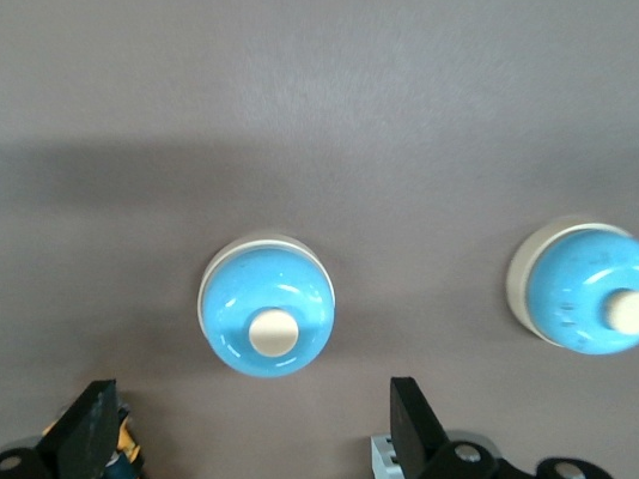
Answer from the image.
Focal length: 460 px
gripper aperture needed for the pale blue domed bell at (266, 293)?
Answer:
Maybe 58 millimetres.
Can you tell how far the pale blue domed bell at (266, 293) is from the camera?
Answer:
About 190 millimetres from the camera.
